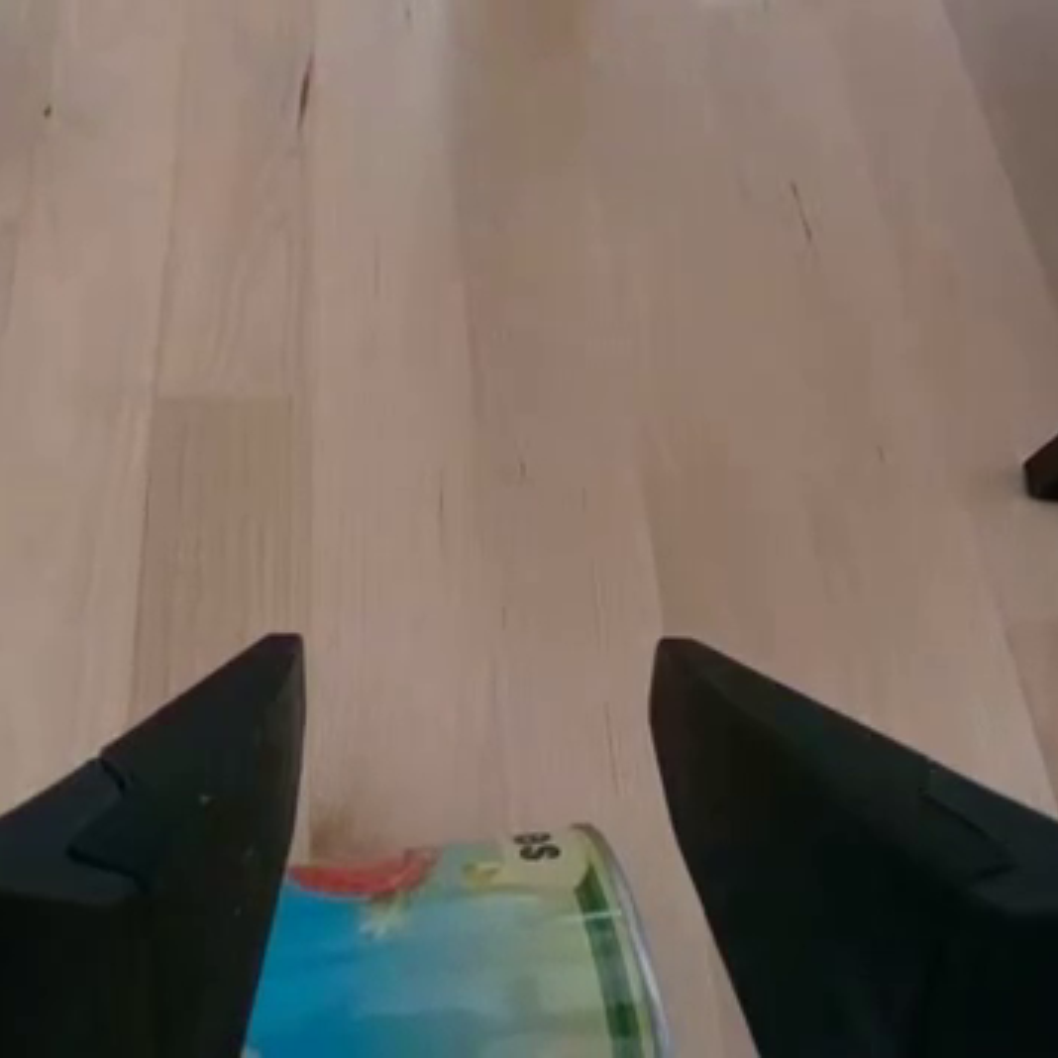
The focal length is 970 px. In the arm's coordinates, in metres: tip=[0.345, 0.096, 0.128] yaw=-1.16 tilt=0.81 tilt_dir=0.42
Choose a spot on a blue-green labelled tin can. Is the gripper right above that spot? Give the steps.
Blue-green labelled tin can: at (468, 946)
Where the gripper would land: (440, 850)
Error right in the picture ≈ 0.002 m
Error up in the picture ≈ -0.024 m
Picture right, in the arm's axes = (cos(yaw), sin(yaw)) = (cos(-1.16), sin(-1.16)) = (0.399, -0.917)
Picture up, in the arm's axes = (-sin(yaw), cos(yaw)) = (0.917, 0.399)
Move = error right × picture right + error up × picture up = 0.002 × (0.399, -0.917) + (-0.024) × (0.917, 0.399) = (-0.021, -0.011) m
Goal = tip + move = (0.345, 0.096) + (-0.021, -0.011) = (0.324, 0.085) m
Length of the move = √((-0.021)² + (-0.011)²) = 0.024 m
Lined up (within 0.02 m)? 0.024 ≥ 0.02, so no
